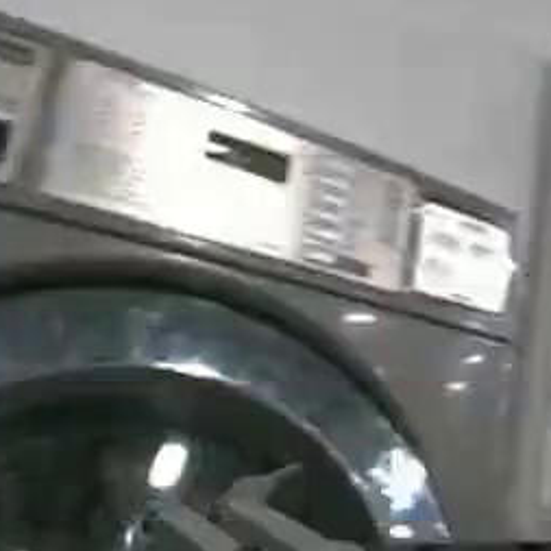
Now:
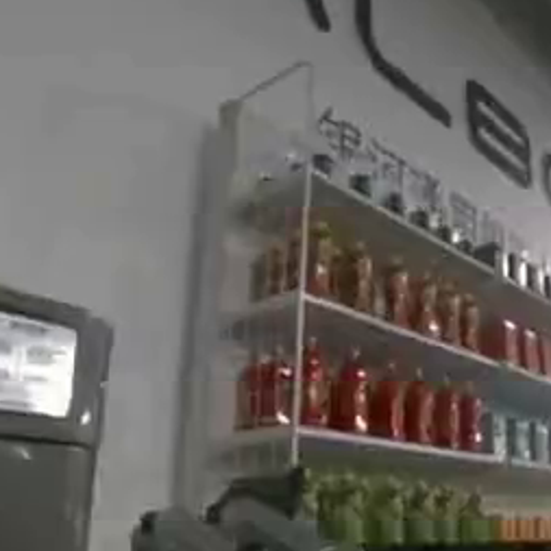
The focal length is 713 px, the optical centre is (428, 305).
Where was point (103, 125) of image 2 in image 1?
[460, 67]
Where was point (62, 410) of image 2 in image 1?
[495, 306]
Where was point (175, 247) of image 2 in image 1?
[523, 184]
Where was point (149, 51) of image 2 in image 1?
out of view
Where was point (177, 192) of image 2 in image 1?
[525, 130]
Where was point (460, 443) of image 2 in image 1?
out of view
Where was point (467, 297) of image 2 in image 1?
out of view
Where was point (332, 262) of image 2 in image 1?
out of view
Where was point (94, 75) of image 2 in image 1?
[453, 19]
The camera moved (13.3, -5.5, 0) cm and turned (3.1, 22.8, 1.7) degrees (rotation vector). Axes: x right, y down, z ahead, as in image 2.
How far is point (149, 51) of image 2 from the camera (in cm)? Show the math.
In image 1: out of view, so can't triangulate
Depth by eye ≈ 166.8 cm
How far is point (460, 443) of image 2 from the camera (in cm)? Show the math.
In image 1: out of view, so can't triangulate
Depth by eye ≈ 193.9 cm
